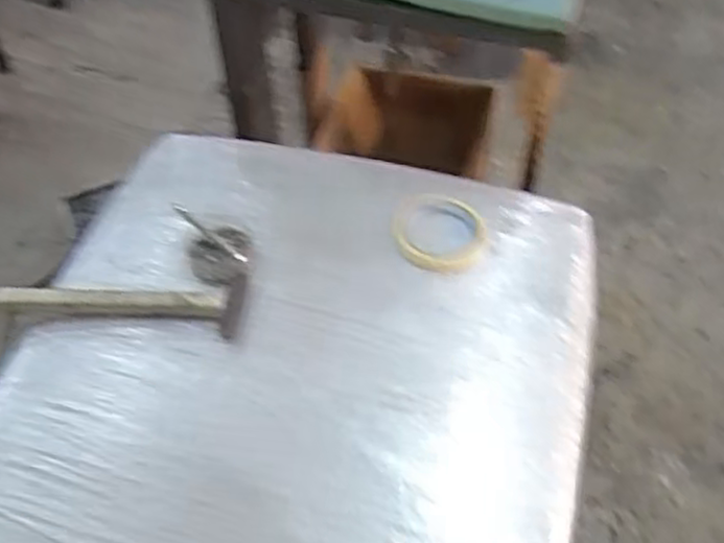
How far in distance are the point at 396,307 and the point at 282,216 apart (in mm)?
161

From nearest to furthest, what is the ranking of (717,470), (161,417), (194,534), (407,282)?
(194,534) < (161,417) < (407,282) < (717,470)

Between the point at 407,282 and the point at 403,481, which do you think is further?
the point at 407,282

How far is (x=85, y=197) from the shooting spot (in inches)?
69.56

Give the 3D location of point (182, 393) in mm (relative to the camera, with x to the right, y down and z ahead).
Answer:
(-154, 107, 658)

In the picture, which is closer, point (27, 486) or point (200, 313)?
point (27, 486)

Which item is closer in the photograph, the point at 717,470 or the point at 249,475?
the point at 249,475

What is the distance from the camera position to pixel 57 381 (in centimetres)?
67.2

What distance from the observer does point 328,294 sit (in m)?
0.71

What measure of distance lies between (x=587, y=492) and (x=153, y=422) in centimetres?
92.0

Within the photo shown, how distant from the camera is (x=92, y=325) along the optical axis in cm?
70.3

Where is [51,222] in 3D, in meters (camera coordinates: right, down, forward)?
(-0.692, -0.105, 1.753)

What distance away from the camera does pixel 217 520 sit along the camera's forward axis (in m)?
0.59

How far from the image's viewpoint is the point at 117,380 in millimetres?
671

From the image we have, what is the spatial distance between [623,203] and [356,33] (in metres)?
0.82

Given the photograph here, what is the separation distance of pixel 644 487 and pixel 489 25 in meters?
0.89

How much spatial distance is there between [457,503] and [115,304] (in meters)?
0.36

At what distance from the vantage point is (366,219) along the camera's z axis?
0.76m

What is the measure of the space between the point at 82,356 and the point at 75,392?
3.5cm

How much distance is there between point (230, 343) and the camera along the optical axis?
684 mm

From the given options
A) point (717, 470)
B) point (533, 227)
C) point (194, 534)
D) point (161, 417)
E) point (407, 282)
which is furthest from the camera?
point (717, 470)

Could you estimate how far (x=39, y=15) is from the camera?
89.62 inches

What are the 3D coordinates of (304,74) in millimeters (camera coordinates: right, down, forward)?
(-89, -320, 1243)
